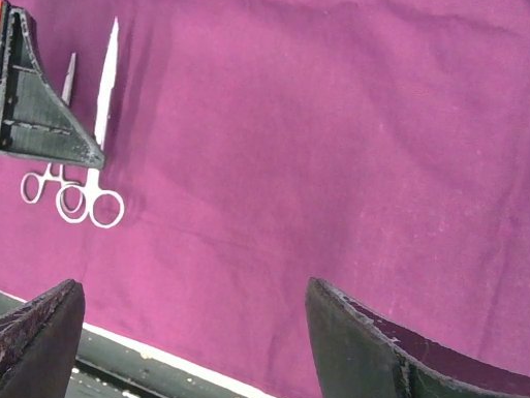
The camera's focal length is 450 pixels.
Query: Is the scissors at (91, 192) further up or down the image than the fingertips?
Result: The scissors at (91, 192) is further up in the image.
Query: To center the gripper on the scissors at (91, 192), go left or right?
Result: I'd say left.
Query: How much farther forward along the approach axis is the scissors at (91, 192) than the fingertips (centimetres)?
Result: 19.3 centimetres or so.
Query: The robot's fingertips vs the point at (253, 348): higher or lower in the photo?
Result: In the photo, the robot's fingertips appear higher than the point at (253, 348).
